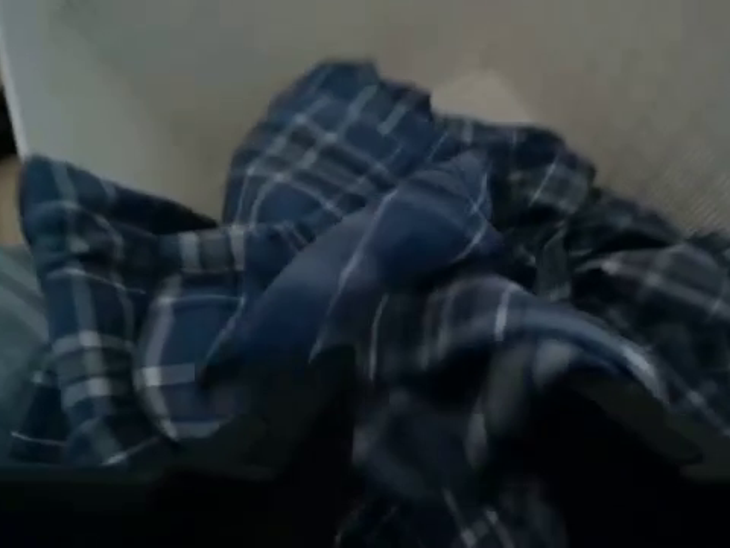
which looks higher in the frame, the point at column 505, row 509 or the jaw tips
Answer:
The jaw tips.
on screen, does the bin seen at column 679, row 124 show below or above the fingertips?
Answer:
Above.
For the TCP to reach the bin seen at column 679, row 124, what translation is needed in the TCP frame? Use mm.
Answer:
152 mm right; 39 mm up; 195 mm forward.
